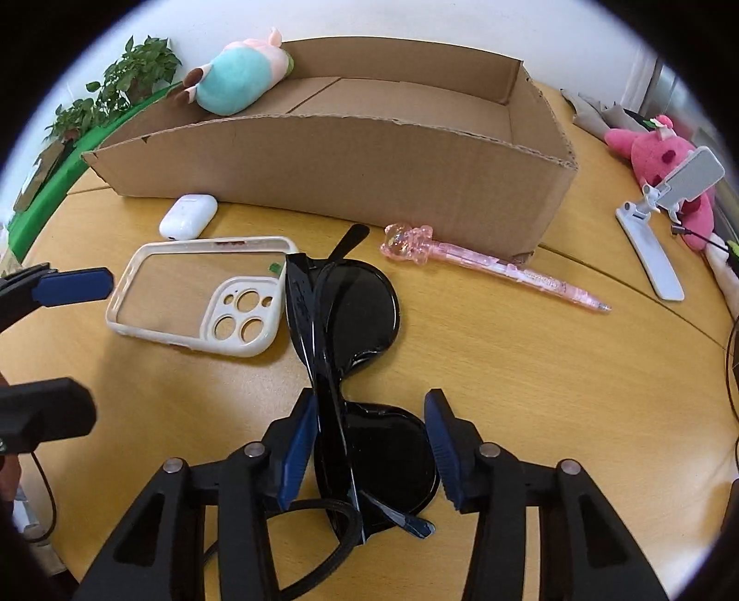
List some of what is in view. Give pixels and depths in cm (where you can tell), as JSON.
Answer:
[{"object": "pink plush", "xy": [661, 162]}, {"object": "teal plush", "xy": [238, 79]}, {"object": "white earbud case", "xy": [188, 216], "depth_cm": 16.5}, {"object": "green plant", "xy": [116, 88]}, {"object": "pink bear pen", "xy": [490, 266], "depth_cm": 14.9}, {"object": "cream phone case", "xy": [199, 296], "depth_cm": 15.4}]

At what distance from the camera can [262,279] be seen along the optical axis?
6.12 inches

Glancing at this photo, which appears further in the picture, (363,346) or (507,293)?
(507,293)

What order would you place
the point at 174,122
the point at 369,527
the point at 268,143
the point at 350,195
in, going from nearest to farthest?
the point at 369,527
the point at 268,143
the point at 350,195
the point at 174,122

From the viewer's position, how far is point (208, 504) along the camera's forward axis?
0.06 meters

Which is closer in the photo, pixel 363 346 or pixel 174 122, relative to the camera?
pixel 363 346

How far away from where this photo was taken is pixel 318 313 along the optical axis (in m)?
0.12

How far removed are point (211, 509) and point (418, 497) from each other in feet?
0.33

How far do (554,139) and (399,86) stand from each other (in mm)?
306

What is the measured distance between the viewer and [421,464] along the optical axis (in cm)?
11.0

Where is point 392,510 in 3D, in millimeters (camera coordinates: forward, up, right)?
(97, -79, 9)

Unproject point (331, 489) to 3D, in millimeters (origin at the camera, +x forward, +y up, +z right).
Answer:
(100, -70, -16)

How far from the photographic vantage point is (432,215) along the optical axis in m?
0.15

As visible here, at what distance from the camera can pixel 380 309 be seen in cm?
13.5

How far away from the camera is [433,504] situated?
0.10 m

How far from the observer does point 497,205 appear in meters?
0.12

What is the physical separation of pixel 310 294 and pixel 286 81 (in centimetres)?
46.2

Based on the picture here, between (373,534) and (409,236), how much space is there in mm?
153
